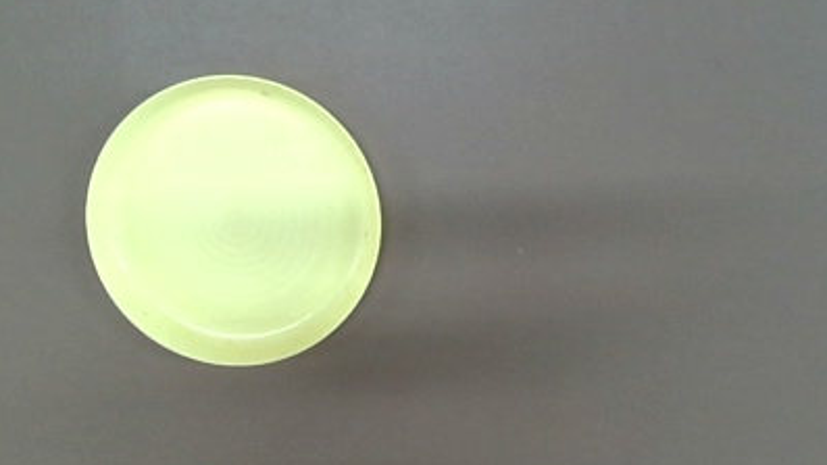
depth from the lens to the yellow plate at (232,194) 52.2 cm
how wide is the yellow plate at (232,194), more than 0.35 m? No
